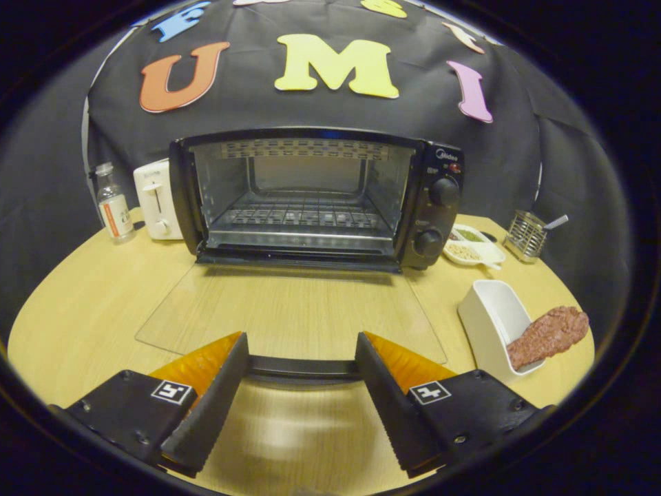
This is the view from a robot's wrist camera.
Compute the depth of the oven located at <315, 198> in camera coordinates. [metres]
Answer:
roughly 0.427 m
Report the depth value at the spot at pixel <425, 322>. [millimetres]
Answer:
roughly 230 mm
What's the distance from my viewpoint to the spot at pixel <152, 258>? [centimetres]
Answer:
roughly 28.8 cm
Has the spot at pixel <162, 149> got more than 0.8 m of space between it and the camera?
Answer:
no
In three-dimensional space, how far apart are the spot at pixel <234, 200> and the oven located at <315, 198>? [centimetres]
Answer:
roughly 15.7 cm
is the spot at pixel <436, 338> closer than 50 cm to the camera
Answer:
yes
